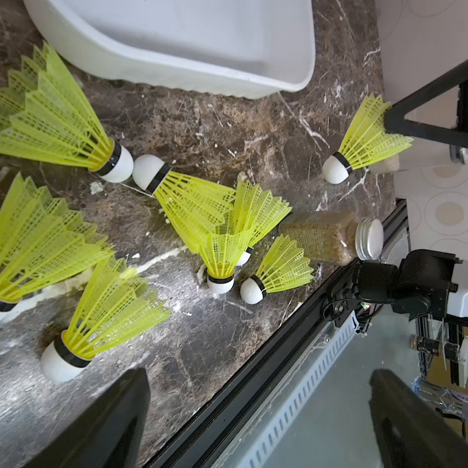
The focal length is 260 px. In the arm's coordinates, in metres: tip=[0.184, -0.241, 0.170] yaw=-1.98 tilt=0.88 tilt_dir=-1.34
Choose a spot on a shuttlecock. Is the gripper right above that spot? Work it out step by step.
Shuttlecock: pixel (42, 125)
Going straight down, the gripper lands at: (142, 315)
Offset right in the image: about -0.051 m
Offset up in the image: about 0.102 m
Image right, in the arm's axes = (cos(yaw), sin(yaw)) = (cos(-1.98), sin(-1.98)) = (-0.398, -0.917)
Image up, in the arm's axes = (-sin(yaw), cos(yaw)) = (0.917, -0.398)
Move = offset right * image right + offset up * image up = -0.051 * (-0.398, -0.917) + 0.102 * (0.917, -0.398) = (0.114, 0.006) m
New position = tip + move = (0.184, -0.241) + (0.114, 0.006) = (0.298, -0.235) m
Length of the move = sqrt(0.114^2 + 0.006^2) = 0.114 m
Lined up (within 0.02 m)? 0.114 >= 0.02, so no
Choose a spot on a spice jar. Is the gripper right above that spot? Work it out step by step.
Spice jar: pixel (336, 238)
Going straight down, the gripper lands at: (142, 315)
Offset right in the image: about 0.195 m
Offset up in the image: about 0.044 m
Image right, in the arm's axes = (cos(yaw), sin(yaw)) = (cos(-1.98), sin(-1.98)) = (-0.398, -0.917)
Image up, in the arm's axes = (-sin(yaw), cos(yaw)) = (0.917, -0.398)
Move = offset right * image right + offset up * image up = 0.195 * (-0.398, -0.917) + 0.044 * (0.917, -0.398) = (-0.037, -0.196) m
New position = tip + move = (0.184, -0.241) + (-0.037, -0.196) = (0.147, -0.437) m
Length of the move = sqrt((-0.037)^2 + (-0.196)^2) = 0.199 m
Lined up (within 0.02 m)? 0.199 >= 0.02, so no
